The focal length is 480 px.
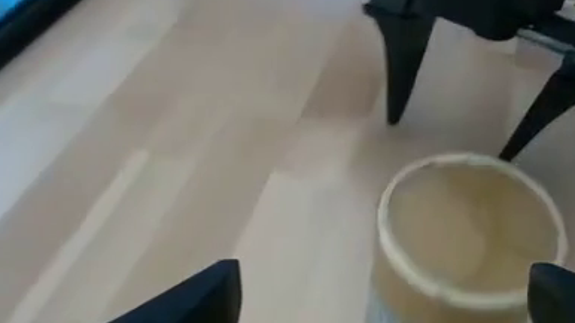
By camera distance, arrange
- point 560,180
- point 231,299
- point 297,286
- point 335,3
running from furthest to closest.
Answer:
point 335,3 > point 560,180 > point 297,286 > point 231,299

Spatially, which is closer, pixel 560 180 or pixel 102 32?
pixel 560 180

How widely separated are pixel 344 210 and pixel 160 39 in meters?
0.231

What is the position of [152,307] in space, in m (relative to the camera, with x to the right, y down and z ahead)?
(-0.022, 0.024, 0.080)

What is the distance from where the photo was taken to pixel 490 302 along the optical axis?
0.146 meters

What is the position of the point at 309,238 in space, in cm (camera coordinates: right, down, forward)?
(1.3, 4.5, 27.5)

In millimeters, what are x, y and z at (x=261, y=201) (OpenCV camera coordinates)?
(-15, 25, 296)

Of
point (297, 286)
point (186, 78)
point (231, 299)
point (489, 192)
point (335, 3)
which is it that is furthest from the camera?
point (335, 3)

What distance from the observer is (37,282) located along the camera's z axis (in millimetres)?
269

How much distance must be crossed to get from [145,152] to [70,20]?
18.8 centimetres

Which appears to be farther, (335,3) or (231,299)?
(335,3)

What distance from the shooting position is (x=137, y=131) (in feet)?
1.130

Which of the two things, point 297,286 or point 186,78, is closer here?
point 297,286

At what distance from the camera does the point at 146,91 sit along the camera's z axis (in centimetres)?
37.3

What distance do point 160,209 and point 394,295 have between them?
6.86 inches

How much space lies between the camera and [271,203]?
29.5 centimetres

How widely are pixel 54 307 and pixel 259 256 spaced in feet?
0.361

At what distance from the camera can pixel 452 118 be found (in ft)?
1.097

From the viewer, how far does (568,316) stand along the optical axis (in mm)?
83

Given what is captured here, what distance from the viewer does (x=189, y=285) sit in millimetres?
90

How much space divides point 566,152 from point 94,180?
1.008 ft

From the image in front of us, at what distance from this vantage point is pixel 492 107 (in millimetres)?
339

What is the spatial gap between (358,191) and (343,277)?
61mm
